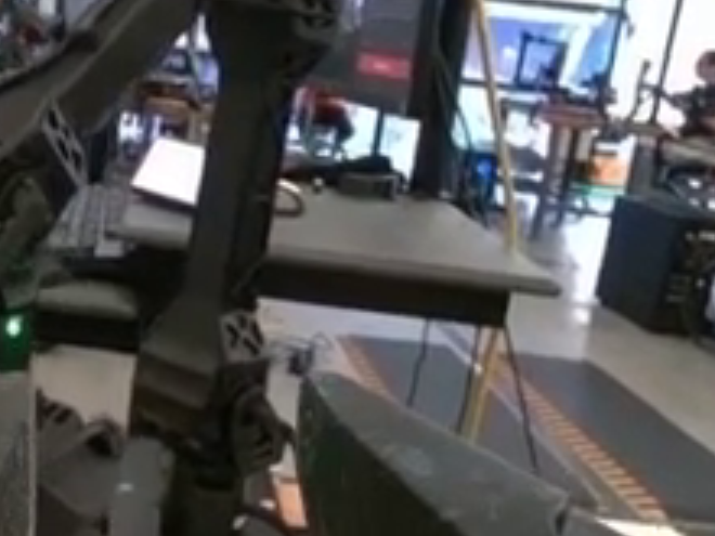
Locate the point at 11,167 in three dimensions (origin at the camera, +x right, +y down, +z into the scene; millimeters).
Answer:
(-159, -46, 465)

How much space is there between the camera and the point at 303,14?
0.609 metres

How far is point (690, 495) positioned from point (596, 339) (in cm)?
157.1

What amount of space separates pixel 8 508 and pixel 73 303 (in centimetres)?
102.4

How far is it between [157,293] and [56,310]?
0.406 feet

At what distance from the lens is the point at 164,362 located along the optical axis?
0.671 m

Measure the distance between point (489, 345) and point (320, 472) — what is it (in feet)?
4.331

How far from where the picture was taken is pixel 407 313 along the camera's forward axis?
1.149m

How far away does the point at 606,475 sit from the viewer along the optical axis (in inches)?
129.56

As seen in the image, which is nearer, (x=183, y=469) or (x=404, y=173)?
(x=183, y=469)

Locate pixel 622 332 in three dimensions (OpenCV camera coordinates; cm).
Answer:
(107.8, 27.2, 492.7)

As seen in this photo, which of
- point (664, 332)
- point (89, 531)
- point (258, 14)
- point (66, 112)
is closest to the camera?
point (66, 112)

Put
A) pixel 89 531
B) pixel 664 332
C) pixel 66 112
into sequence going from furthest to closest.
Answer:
1. pixel 664 332
2. pixel 89 531
3. pixel 66 112

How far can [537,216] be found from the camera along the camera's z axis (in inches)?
227.32

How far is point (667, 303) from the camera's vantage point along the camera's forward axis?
4.927 metres

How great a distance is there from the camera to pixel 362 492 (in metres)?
0.089

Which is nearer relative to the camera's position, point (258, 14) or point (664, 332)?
point (258, 14)

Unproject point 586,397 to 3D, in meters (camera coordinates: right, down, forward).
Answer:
(0.752, 0.446, 3.970)

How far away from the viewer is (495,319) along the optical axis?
1.168 metres

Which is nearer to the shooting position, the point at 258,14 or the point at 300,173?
the point at 258,14

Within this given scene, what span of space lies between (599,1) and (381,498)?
5.768 metres

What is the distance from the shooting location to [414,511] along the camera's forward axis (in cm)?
7.9
